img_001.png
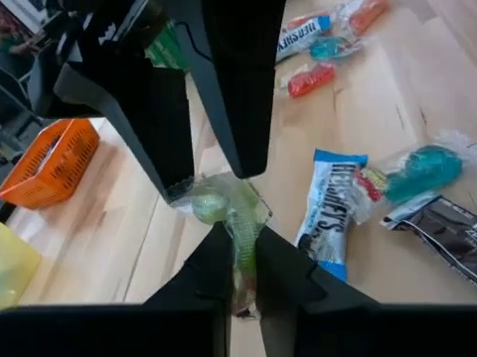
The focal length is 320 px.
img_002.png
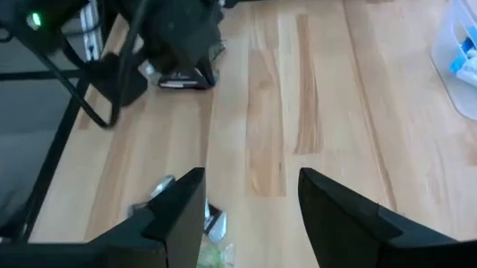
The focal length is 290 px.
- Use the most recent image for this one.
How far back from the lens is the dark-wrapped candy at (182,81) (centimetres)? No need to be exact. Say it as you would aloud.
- Thirty-eight centimetres.
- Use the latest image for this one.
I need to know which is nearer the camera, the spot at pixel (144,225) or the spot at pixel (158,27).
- The spot at pixel (144,225).
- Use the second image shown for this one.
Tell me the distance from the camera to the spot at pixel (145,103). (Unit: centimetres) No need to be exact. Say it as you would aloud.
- Thirty-eight centimetres.
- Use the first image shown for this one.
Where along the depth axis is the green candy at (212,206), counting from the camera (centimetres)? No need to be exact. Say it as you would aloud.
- Eleven centimetres.
